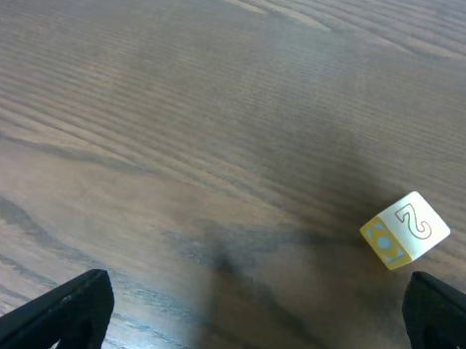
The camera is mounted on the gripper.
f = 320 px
How far apart sideways are the gripper tips and the cube at (407, 229), and in what direction? Reply in plain English.
Close to 8 centimeters to the right.
Along the direction of approach, how far does the cube at (407, 229) lie ahead of the tips? Reply in plain English.
7 centimeters or so.
